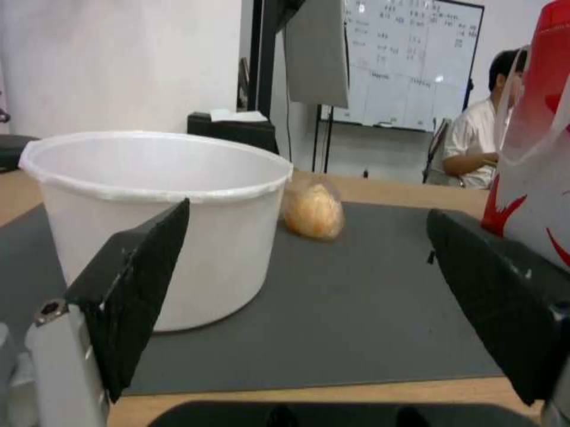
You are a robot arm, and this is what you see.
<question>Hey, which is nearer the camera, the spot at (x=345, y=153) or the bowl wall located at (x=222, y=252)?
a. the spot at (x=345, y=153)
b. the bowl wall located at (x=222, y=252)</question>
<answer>b</answer>
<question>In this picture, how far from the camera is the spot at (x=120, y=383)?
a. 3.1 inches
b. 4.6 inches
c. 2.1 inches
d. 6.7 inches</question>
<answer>a</answer>
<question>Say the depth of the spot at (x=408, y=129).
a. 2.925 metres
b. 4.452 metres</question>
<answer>a</answer>
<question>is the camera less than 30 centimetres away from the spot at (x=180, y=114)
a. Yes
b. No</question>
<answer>b</answer>
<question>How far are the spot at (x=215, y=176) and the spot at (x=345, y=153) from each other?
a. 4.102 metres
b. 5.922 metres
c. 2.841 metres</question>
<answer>c</answer>
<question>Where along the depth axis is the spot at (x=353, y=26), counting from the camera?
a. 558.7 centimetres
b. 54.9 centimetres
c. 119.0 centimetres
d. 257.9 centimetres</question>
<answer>d</answer>
